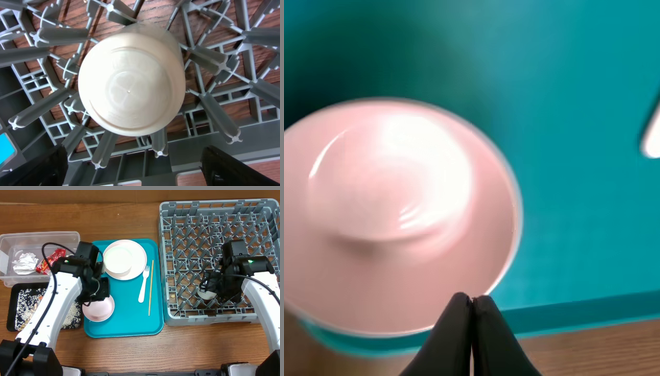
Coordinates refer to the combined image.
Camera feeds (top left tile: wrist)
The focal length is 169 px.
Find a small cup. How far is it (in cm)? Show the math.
Pixel: (131, 84)
Edge pixels: (78, 91), (184, 70)
Span in the image = √((184 - 78)² + (91 - 70)²) = 108 px
True span ≈ 5.6 cm
Distance from the camera = focal length × true span / span in the image = 169 × 5.6 / 108 = 8.8 cm
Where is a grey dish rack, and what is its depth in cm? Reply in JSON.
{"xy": [16, 56], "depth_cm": 14.4}
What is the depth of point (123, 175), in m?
0.191
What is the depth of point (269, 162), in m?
0.219
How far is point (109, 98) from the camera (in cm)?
8.4
